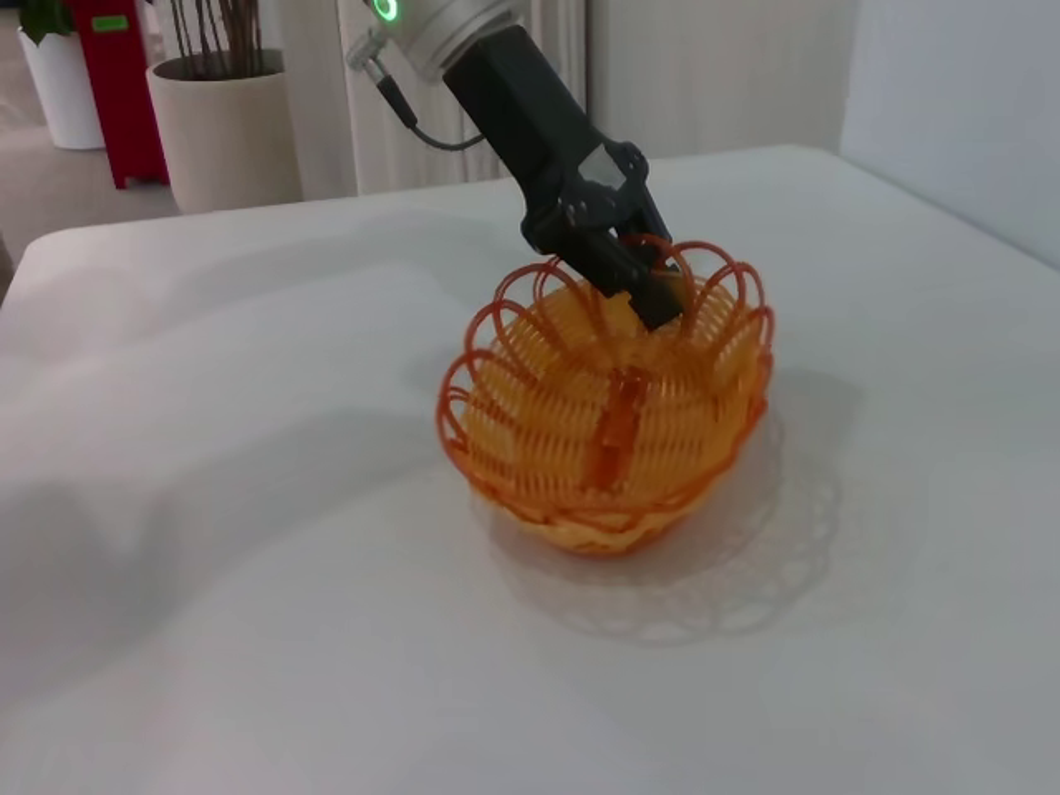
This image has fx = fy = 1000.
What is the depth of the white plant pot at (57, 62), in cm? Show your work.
True size ≈ 27.9 cm
Opposite edges: (49, 35), (77, 147)
Apparent size = √((77 − 49)² + (147 − 35)²) = 115 px
Depth = focal length × true size / apparent size = 1000 × 27.9 / 115 = 242.6 cm
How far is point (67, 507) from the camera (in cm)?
39.8
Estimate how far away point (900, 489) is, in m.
0.394
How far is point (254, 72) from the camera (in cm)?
196.9
